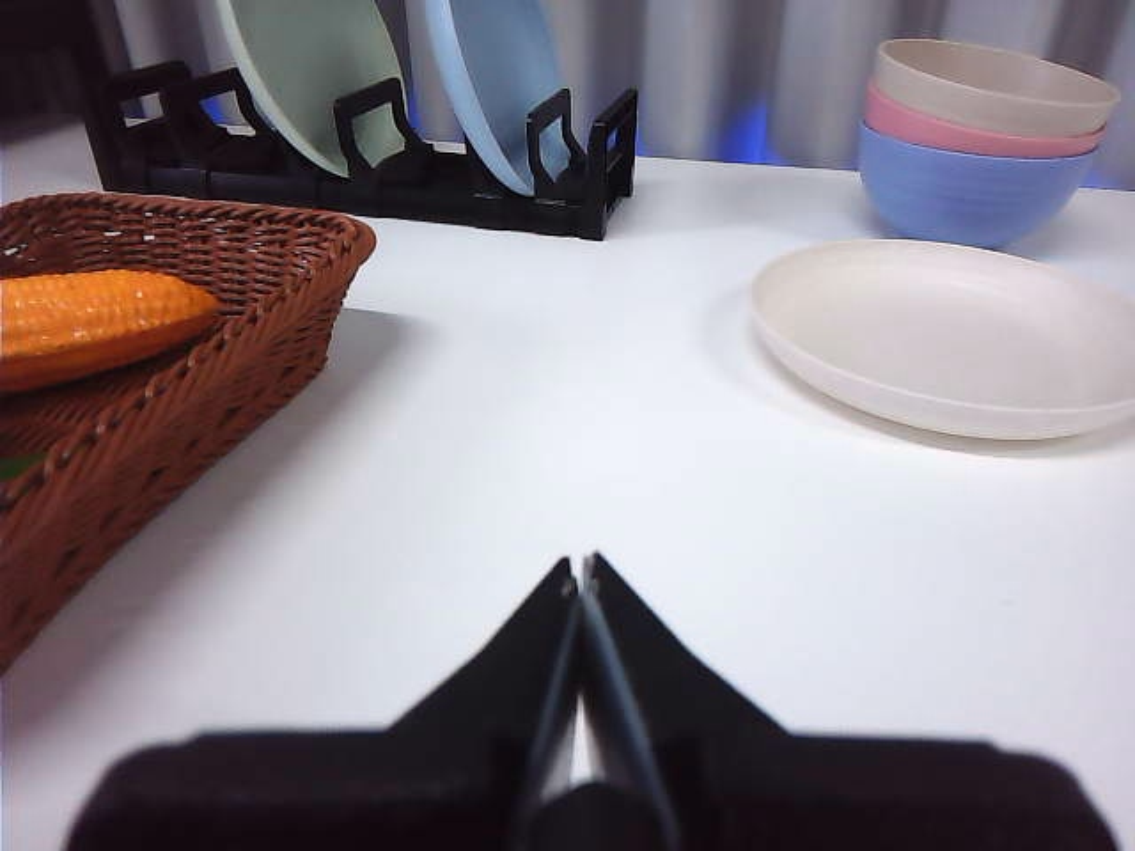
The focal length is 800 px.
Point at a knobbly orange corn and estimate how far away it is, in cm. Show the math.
Position in the image: (96, 321)
Opposite edges: (103, 272), (112, 368)
Apparent size = √((112 − 103)² + (368 − 272)²) = 96 px
Physical size ≈ 4.3 cm
Depth = focal length × physical size / apparent size = 800 × 4.3 / 96 = 35.8 cm
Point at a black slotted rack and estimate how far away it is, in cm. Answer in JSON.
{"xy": [383, 160], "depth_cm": 64.3}
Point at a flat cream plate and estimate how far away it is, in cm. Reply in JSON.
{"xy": [949, 339], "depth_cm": 43.8}
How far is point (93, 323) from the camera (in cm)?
33.9
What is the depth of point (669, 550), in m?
0.299
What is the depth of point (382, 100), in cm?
63.8
